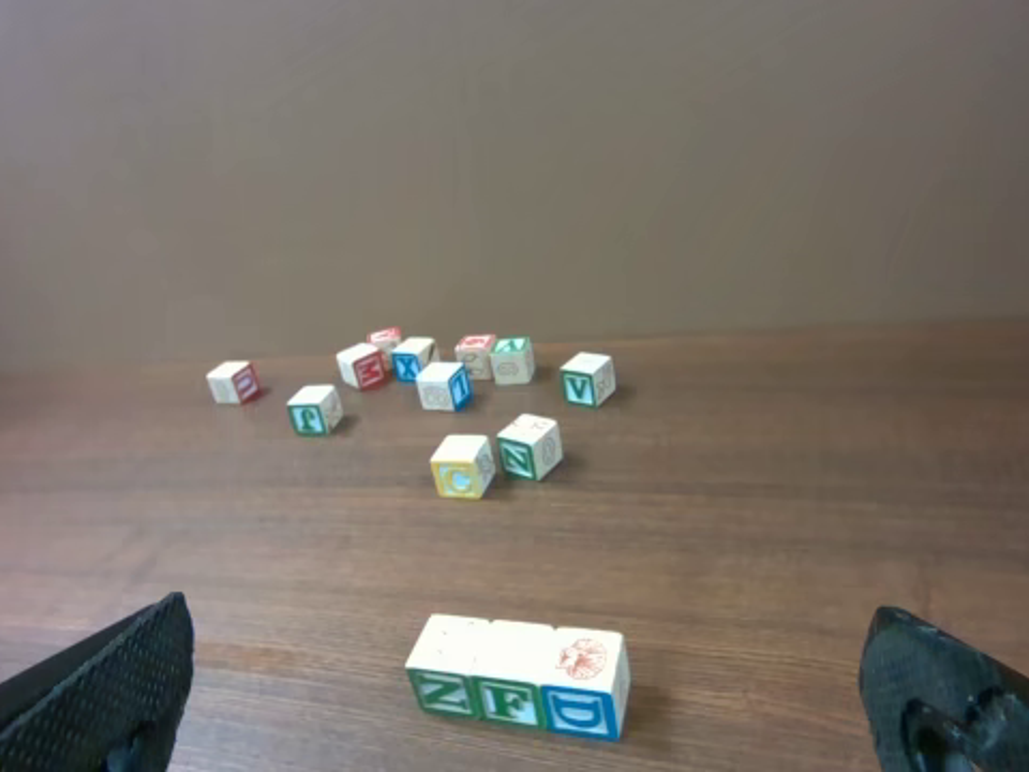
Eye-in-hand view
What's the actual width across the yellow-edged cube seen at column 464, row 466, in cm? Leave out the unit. 4
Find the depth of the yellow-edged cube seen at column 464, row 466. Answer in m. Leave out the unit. 0.44
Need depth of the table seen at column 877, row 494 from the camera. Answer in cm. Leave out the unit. 38
